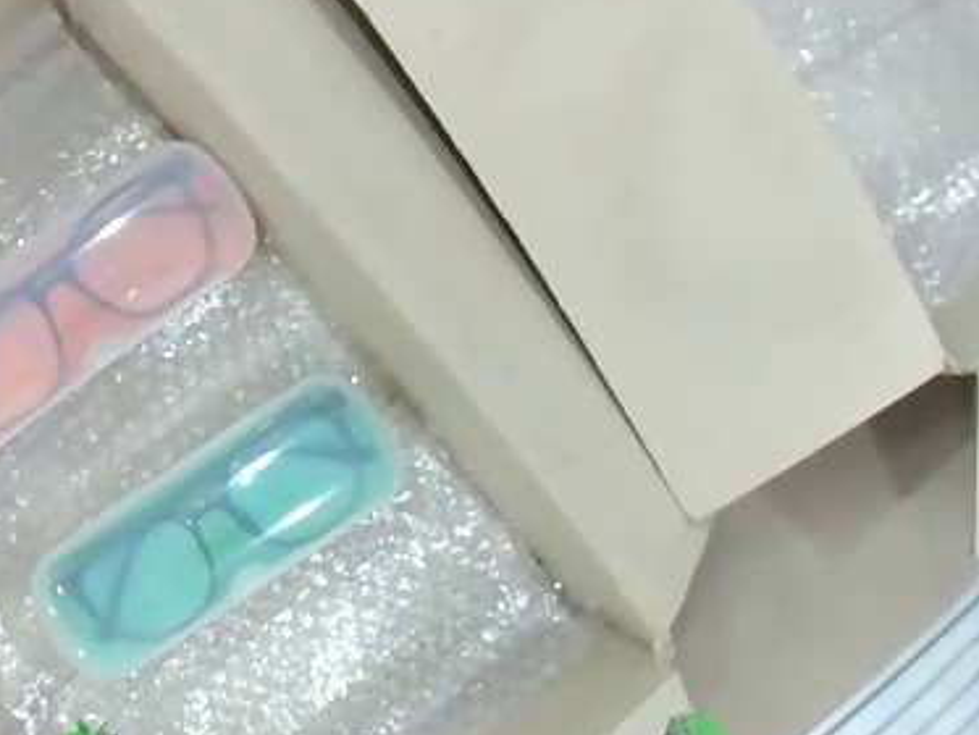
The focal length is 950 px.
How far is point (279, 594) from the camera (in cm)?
41.6
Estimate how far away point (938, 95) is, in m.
0.425
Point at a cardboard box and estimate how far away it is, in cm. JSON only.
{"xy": [699, 311], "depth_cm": 33.0}
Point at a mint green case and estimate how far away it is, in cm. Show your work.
Pixel: (290, 476)
Edge pixels: (55, 635), (380, 418)
Apparent span = √((380 - 55)² + (635 - 418)²) = 391 px
Real span ≈ 16.4 cm
Depth = focal length × real span / apparent span = 950 × 16.4 / 391 = 39.8 cm
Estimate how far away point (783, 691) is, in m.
0.452
